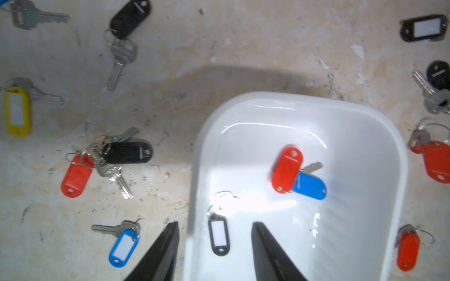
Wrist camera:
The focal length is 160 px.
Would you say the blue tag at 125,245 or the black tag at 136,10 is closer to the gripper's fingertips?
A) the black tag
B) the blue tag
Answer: B
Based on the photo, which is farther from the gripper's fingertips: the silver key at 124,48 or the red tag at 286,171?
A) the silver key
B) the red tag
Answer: A
